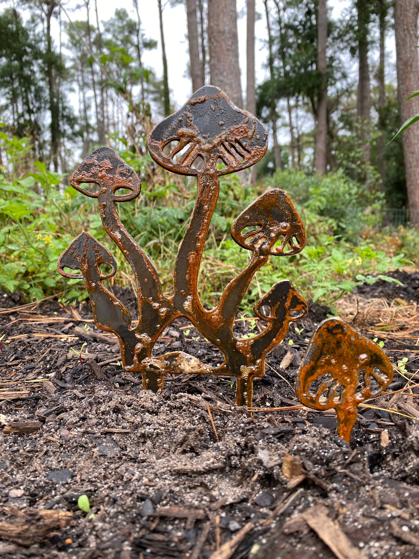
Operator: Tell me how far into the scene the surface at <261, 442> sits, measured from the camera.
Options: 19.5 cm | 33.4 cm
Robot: 33.4 cm
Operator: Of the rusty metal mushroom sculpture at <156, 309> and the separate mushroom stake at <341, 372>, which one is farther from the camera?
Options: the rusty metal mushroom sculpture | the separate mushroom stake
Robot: the rusty metal mushroom sculpture
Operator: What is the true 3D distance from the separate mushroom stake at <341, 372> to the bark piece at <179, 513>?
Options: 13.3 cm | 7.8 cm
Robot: 13.3 cm
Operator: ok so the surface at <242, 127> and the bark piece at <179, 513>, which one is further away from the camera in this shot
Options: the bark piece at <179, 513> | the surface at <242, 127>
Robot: the surface at <242, 127>
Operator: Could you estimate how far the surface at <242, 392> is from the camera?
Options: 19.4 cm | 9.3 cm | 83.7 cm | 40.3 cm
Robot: 40.3 cm
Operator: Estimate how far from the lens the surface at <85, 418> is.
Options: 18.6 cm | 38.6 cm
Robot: 38.6 cm
